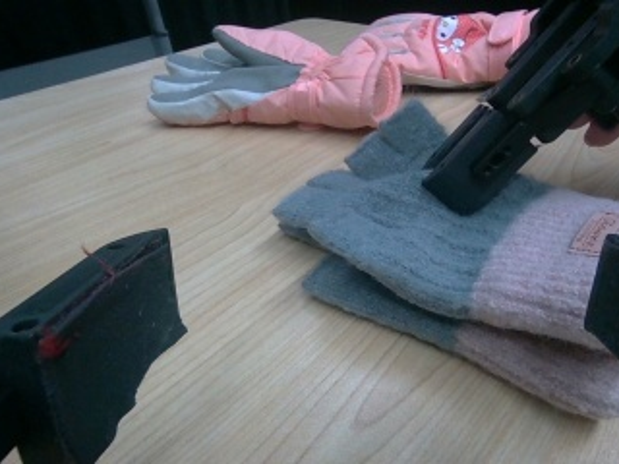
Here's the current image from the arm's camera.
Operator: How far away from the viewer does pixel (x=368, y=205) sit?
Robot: 0.179 m
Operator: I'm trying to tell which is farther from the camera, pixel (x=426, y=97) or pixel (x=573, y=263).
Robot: pixel (x=426, y=97)
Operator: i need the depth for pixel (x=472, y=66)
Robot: 0.325 m
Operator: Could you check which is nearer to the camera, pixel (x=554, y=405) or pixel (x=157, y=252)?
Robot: pixel (x=157, y=252)
